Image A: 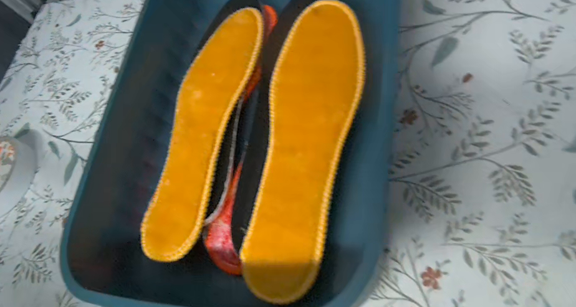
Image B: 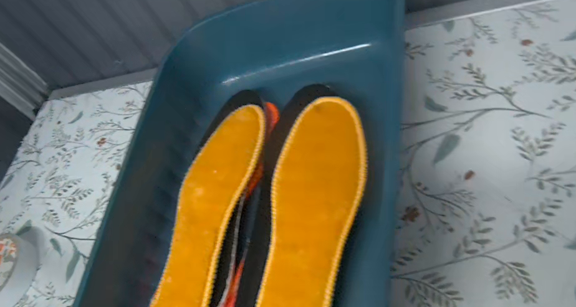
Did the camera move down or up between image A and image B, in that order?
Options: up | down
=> up
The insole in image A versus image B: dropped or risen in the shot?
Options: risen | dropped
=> risen
